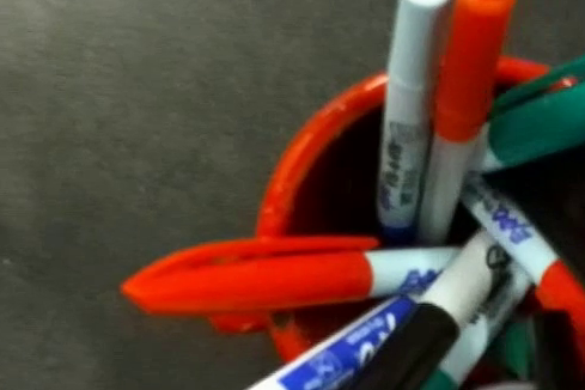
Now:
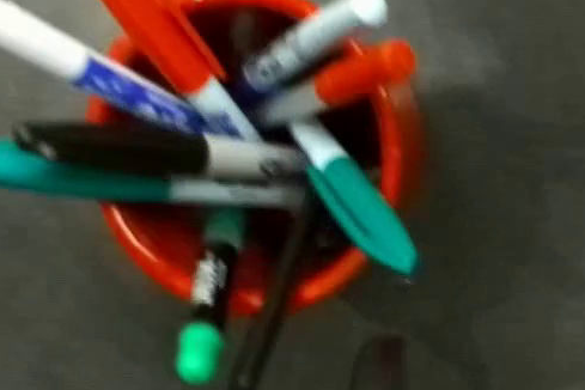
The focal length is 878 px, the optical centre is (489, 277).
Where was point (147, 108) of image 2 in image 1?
moved
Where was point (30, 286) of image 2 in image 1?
[181, 352]
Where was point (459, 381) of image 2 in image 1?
out of view
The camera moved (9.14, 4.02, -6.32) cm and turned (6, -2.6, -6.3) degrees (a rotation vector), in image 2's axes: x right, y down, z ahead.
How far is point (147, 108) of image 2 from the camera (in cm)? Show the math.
Same point in image 1: it moved, so can't triangulate
Depth: about 23.1 cm
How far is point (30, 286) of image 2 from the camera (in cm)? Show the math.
Same point in image 1: (181, 352)
Lens distortion: small
Corrected for the turn = (181, 352) rotated by (-6, 2.6, 6.3) degrees = (210, 412)
Disparity in x = 210 - 30 = 180 px
Pixels from centre = 210 - 489 = -279 px
Depth = (focal length * move right - pixels from centre * move ahead) / disparity = (878 * 9.14 - (-279) * (-6.32)) / 180 = (8024.92 - 1763.28) / 180 = 6261.64 / 180 = 34.8 cm
